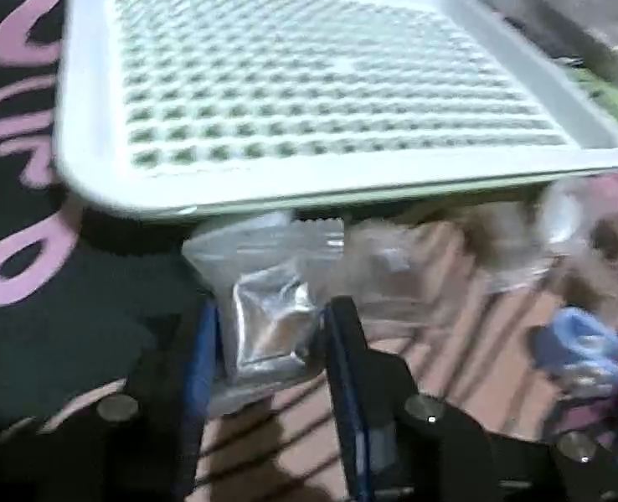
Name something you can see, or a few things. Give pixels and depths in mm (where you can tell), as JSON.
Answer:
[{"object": "small clear zip bag", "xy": [265, 312]}, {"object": "white perforated tray", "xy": [110, 182], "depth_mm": 162}]

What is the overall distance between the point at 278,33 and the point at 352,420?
0.927 ft

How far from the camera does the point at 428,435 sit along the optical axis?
0.251 feet

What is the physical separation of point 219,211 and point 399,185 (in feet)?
0.23

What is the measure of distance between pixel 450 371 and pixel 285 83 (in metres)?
0.17

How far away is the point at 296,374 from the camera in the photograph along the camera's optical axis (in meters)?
0.12

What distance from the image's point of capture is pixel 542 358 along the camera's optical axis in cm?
18.9

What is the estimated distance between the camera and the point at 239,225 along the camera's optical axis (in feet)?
0.59

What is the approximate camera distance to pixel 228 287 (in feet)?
0.39

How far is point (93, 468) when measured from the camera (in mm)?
66

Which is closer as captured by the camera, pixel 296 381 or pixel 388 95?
pixel 296 381

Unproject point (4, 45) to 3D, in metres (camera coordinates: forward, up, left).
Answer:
(0.256, 0.121, 0.186)

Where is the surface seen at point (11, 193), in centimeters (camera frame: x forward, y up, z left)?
(19.0, 2.1, 12.5)

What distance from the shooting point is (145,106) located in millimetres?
228

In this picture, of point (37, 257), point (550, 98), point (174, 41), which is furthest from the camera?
point (550, 98)

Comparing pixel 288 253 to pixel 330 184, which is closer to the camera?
pixel 288 253

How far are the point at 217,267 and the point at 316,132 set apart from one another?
0.457 ft

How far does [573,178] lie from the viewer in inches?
9.34
